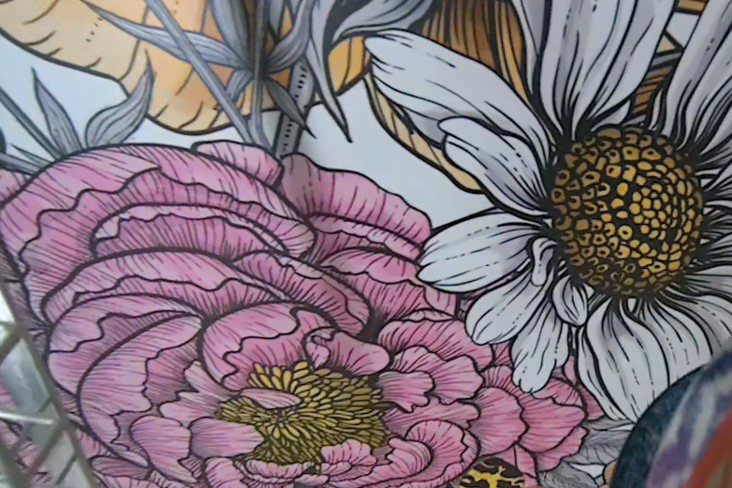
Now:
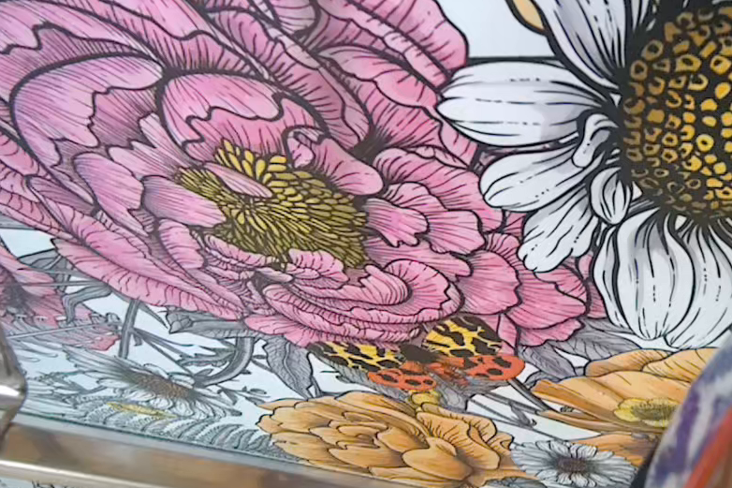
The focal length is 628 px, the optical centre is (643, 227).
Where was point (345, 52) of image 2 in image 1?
[341, 257]
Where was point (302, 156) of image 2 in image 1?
[320, 356]
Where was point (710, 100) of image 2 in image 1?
[616, 199]
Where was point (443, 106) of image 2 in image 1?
[422, 273]
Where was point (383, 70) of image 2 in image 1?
[371, 261]
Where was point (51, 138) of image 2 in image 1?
[111, 414]
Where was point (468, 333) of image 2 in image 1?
[492, 477]
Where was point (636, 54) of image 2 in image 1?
[552, 184]
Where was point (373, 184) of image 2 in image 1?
[381, 360]
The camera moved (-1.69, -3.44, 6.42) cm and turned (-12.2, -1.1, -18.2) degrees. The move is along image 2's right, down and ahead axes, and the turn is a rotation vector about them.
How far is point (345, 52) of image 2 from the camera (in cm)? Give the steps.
Match in image 1: (341, 257)
Lens distortion: small, but non-square pixels can throw off triangulation
Depth by eye ≈ 23.1 cm
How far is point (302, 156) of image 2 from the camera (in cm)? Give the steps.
Match in image 1: (320, 356)
Lens distortion: small, but non-square pixels can throw off triangulation
Depth by eye ≈ 28.1 cm
